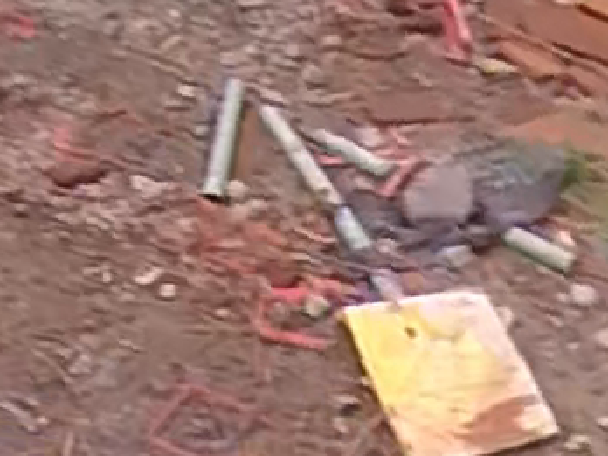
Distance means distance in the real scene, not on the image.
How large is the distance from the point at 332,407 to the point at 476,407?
12.0 centimetres

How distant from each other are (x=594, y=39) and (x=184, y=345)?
2.536ft

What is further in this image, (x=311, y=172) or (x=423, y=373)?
(x=311, y=172)

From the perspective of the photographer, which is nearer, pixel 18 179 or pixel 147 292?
pixel 147 292

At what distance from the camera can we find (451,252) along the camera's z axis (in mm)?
1180

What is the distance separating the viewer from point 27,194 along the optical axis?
1.27 meters

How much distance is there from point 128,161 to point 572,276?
0.49 m

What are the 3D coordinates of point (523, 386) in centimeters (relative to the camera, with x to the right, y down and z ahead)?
(18.6, 13.5, 101.6)

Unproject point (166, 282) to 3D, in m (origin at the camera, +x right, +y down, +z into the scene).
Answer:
(-0.129, 0.051, 1.133)

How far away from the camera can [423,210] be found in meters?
1.22

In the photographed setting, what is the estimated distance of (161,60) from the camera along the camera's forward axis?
1.49m

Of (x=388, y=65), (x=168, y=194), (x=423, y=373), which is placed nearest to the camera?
(x=423, y=373)

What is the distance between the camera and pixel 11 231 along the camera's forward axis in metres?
1.21

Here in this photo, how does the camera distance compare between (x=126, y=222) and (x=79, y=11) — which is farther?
(x=79, y=11)

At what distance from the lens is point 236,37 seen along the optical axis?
5.201 feet

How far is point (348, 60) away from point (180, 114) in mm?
272

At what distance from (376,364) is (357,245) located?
7.26 inches

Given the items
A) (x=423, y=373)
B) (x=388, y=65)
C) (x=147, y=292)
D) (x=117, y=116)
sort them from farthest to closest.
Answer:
(x=388, y=65), (x=117, y=116), (x=147, y=292), (x=423, y=373)

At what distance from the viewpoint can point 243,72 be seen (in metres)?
1.55

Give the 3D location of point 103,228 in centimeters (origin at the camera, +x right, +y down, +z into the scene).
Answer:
(-20.4, 0.0, 123.2)

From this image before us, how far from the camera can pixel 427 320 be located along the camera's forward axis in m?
1.06

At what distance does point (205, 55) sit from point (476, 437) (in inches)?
27.77

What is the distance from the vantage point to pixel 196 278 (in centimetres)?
115.2
